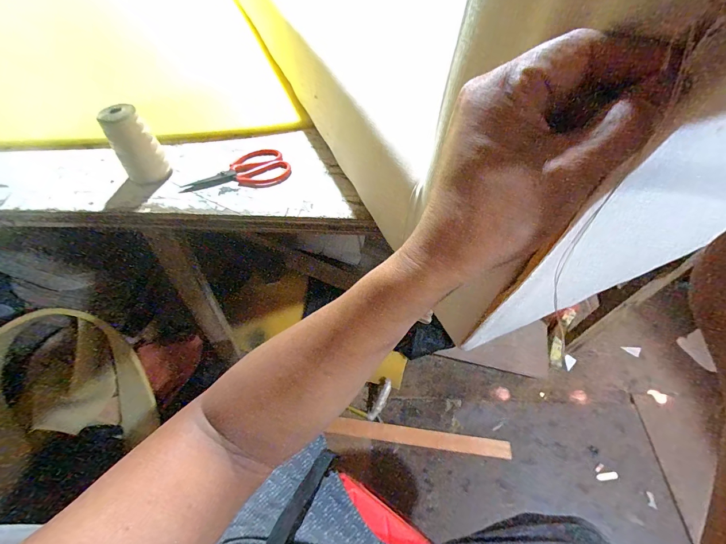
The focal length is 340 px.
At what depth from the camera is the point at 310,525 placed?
47.3cm

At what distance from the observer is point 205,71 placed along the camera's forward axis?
1.180 meters

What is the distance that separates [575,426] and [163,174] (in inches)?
50.58

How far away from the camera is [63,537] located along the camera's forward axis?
19.3 cm

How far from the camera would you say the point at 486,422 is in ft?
3.481

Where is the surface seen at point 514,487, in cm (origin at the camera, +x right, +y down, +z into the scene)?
(43.5, 62.0, 97.2)

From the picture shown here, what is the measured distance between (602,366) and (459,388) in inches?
17.88

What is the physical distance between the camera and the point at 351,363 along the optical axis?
0.233 metres

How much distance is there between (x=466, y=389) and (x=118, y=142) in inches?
43.59

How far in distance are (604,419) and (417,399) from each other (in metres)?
0.566

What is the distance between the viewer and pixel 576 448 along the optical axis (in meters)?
1.020

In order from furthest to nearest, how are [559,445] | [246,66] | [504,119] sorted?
[246,66] > [559,445] > [504,119]

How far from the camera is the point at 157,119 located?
1.053 meters

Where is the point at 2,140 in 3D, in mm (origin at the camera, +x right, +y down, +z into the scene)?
(-690, -251, 647)

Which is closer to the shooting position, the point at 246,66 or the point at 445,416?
the point at 445,416

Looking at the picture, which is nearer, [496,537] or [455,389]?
[496,537]

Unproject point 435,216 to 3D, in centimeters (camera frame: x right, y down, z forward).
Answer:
(3.7, -2.9, 17.6)

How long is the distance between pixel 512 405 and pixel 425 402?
0.283 metres

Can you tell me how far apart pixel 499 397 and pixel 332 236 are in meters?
0.864

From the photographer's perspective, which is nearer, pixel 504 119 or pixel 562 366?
pixel 504 119

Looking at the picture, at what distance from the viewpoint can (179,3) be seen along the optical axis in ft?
3.666

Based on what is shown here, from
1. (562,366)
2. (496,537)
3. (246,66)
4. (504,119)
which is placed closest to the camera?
(504,119)

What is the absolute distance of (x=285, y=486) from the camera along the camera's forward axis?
50.8 centimetres
